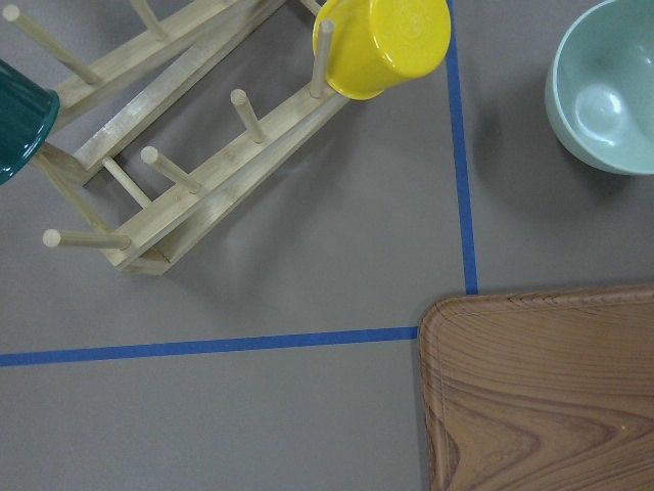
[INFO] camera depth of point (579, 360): 36.6 cm
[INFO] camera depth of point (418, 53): 29.9 cm
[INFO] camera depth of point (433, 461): 36.5 cm
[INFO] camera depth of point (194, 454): 37.7 cm
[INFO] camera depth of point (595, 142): 38.8 cm
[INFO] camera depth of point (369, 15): 28.5 cm
